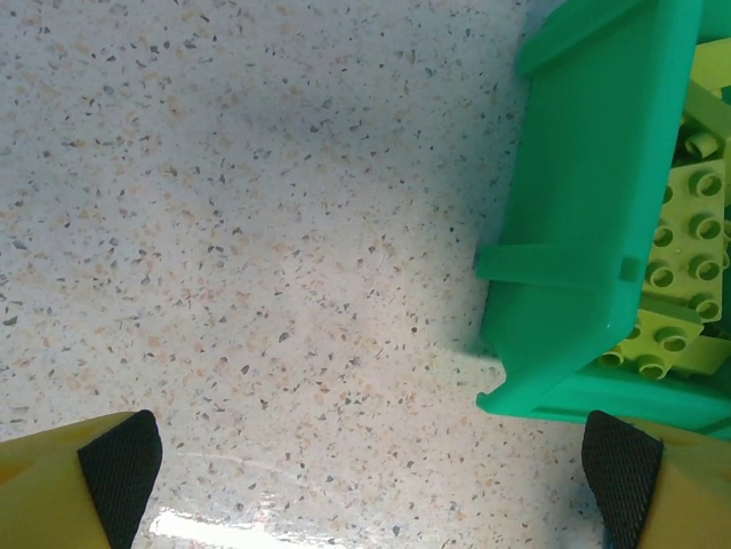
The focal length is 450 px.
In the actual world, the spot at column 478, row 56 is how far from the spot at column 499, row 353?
12.7 centimetres
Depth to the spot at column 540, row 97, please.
18.4 centimetres
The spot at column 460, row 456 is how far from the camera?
19.5 centimetres
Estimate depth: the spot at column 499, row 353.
16.8 centimetres
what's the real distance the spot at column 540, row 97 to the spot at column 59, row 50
18.1 centimetres
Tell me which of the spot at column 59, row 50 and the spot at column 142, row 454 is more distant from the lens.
the spot at column 59, row 50
